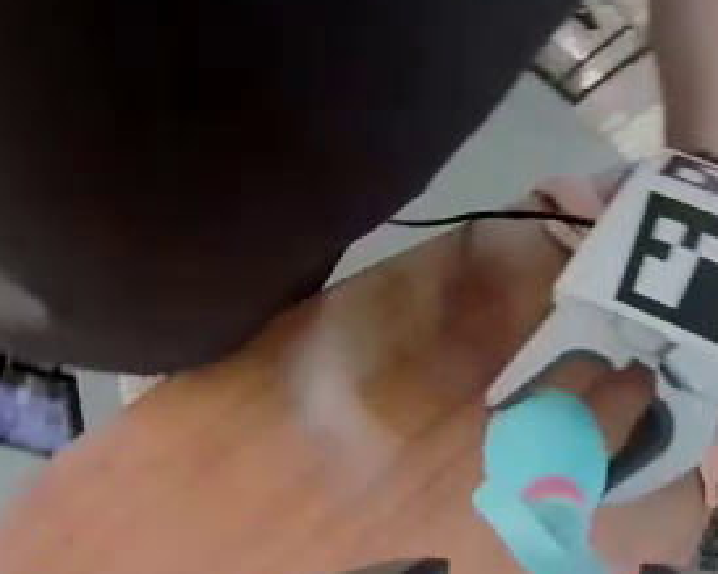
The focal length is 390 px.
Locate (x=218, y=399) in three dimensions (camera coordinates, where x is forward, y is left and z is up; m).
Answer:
(0.313, 0.109, -0.081)

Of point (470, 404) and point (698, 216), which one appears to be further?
point (470, 404)

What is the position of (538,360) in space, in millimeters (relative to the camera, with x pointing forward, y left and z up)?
(203, -97, -40)

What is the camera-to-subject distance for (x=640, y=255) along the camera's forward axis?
12.1 cm

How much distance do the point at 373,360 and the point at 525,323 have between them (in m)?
0.174

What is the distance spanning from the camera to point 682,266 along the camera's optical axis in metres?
0.110

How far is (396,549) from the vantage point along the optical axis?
0.976ft

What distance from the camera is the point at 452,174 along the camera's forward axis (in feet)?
4.871

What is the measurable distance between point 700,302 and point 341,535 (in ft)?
1.002

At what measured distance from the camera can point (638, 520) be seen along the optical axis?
35.1 centimetres

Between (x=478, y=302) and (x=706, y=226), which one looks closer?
(x=706, y=226)

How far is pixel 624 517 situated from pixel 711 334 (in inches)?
15.63

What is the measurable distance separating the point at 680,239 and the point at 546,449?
0.119 m

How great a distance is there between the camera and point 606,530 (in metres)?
0.338

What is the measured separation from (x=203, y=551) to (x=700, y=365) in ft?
1.119

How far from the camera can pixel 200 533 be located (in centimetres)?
27.4

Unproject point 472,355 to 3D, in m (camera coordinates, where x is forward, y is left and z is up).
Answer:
(0.376, -0.108, -0.066)

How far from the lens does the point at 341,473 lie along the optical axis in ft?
1.026

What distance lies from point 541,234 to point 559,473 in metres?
0.366

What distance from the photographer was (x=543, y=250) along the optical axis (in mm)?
447

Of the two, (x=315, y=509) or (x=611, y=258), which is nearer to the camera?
(x=611, y=258)

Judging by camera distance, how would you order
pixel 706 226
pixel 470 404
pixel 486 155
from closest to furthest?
pixel 706 226 → pixel 470 404 → pixel 486 155

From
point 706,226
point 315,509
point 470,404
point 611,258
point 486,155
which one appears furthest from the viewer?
point 486,155
